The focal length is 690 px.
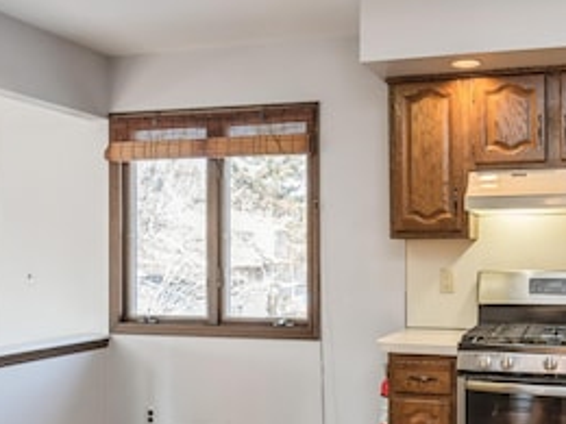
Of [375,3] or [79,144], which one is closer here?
[375,3]

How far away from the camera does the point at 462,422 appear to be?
2908 millimetres

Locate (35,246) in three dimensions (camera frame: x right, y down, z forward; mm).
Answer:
(-1528, 238, 4722)

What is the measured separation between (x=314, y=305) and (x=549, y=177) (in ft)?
5.06

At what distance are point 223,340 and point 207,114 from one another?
135 cm

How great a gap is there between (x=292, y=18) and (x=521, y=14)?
4.12 feet

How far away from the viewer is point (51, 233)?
15.3ft

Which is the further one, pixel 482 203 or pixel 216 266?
pixel 216 266

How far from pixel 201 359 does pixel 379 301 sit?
117 cm

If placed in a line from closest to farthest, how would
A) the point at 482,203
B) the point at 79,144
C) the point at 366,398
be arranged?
the point at 482,203 → the point at 366,398 → the point at 79,144

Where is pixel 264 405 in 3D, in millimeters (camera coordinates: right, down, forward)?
(-97, 1131, 4015)

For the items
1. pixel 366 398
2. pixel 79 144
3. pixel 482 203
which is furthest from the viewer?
pixel 79 144

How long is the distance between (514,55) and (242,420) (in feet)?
8.33

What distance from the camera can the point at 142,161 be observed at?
4.53m

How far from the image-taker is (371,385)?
12.4 feet

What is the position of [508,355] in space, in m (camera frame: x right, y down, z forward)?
(0.97, 0.62, 2.83)

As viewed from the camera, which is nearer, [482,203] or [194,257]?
[482,203]

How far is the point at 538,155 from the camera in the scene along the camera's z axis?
10.2 feet

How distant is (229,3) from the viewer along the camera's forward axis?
3.55 metres

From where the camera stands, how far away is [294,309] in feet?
13.3

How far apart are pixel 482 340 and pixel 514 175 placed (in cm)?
79

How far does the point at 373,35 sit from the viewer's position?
3.20 metres

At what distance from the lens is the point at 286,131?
4.05 meters
